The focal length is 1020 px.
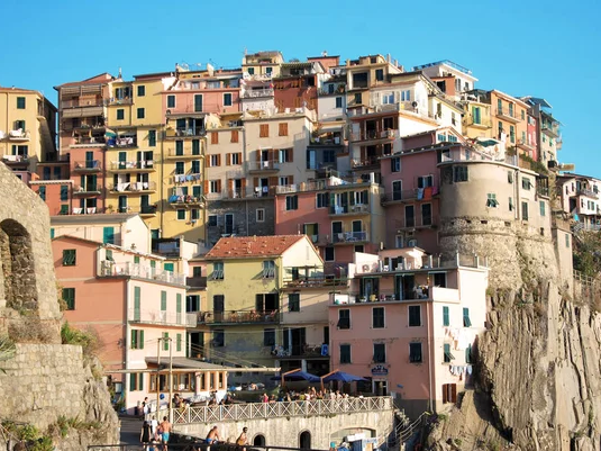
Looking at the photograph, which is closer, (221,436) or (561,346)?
(221,436)

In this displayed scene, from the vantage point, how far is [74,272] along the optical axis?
55030 mm

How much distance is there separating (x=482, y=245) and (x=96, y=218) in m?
25.4

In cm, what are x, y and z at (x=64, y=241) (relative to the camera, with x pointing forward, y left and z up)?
(5538, 1282, -85)

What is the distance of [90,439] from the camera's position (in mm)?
29828

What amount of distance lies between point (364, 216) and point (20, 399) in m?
46.9

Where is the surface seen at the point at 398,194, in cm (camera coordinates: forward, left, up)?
(7303, -702, 226)

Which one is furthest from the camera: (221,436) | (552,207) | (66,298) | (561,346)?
(552,207)

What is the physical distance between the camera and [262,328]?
66388 mm

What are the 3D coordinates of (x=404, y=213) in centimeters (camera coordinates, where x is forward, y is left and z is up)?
(7246, -744, 88)

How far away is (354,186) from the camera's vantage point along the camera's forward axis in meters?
72.9

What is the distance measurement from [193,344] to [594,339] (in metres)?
27.5

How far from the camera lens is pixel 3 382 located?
1055 inches

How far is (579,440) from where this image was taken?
2497 inches

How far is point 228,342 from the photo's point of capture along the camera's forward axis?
6677 cm

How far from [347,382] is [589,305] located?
23.3 meters

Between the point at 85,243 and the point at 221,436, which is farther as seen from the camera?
the point at 85,243

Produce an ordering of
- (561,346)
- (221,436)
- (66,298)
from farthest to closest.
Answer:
(561,346) → (66,298) → (221,436)

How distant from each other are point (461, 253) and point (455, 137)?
46.2ft

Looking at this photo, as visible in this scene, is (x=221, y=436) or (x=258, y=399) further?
(x=258, y=399)

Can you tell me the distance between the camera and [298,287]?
216ft

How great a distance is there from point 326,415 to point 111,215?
23.4m

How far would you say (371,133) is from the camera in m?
79.5
